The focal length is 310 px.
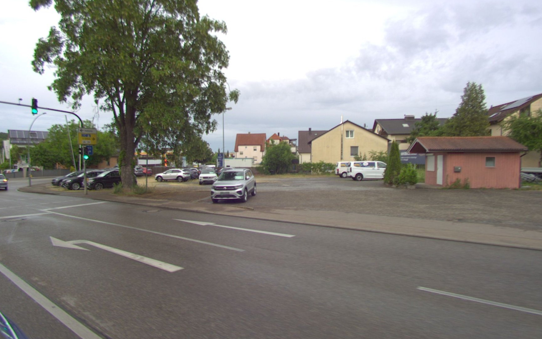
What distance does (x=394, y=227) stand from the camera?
312 inches

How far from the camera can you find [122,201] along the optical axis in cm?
1610

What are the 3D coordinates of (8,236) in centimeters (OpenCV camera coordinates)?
(-660, 164, 747)

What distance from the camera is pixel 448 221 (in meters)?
9.24

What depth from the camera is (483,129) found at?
1781 inches

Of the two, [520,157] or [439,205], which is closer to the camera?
[439,205]

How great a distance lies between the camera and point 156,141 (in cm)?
2357

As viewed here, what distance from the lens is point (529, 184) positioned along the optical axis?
20289 millimetres

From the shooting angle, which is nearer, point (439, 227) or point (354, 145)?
point (439, 227)

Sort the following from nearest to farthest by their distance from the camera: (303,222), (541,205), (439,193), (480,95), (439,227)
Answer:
(439,227)
(303,222)
(541,205)
(439,193)
(480,95)

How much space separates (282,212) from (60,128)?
2459 inches

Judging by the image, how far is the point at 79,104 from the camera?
21394 mm

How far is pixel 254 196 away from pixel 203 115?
21.6 ft

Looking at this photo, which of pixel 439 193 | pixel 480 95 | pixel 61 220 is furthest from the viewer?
pixel 480 95

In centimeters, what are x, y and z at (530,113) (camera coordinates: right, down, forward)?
(3823, -797, 4792)

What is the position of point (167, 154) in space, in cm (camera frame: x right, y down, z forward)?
(-818, -117, 2411)

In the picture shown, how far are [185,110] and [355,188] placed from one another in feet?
42.3

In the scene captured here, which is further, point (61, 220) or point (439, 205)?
point (439, 205)

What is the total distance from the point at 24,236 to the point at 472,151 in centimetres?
2264

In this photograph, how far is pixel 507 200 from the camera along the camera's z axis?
46.2 feet

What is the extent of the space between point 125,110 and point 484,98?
4847 centimetres

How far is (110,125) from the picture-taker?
21.5 metres

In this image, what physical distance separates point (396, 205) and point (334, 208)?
2.83m
